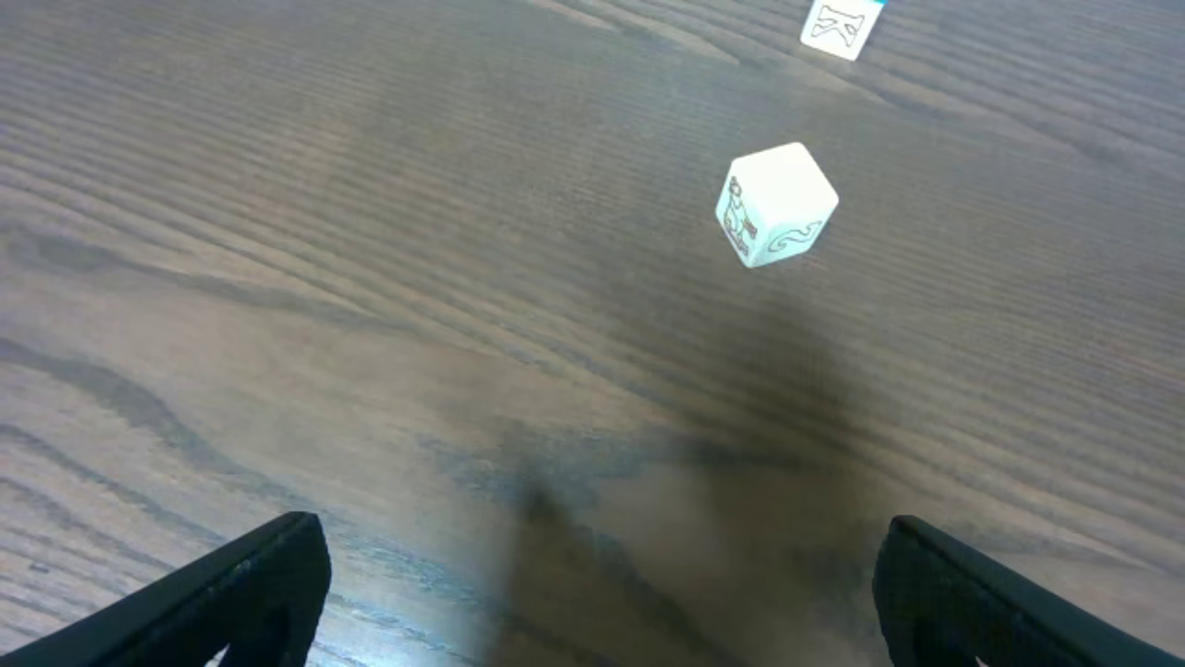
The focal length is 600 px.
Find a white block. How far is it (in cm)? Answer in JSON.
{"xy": [780, 197], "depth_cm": 20.8}
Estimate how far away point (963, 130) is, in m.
0.27
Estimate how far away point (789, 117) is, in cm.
26.8
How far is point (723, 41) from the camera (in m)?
0.29
